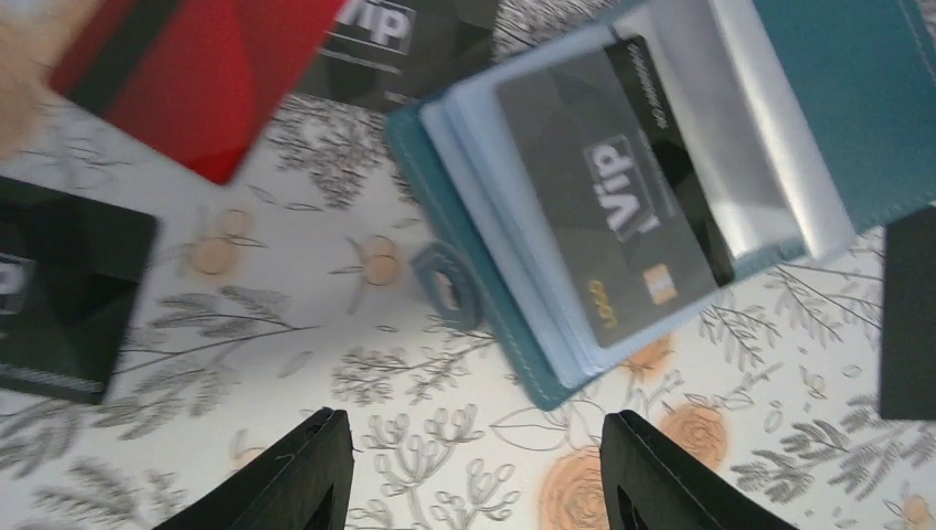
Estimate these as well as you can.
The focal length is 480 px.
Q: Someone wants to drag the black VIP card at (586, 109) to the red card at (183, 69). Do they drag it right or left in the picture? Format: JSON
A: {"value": "left"}
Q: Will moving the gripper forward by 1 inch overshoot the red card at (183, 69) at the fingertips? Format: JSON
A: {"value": false}
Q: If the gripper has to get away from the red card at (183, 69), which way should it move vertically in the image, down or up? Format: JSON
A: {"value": "down"}
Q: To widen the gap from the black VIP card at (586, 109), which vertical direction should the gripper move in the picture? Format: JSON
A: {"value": "down"}
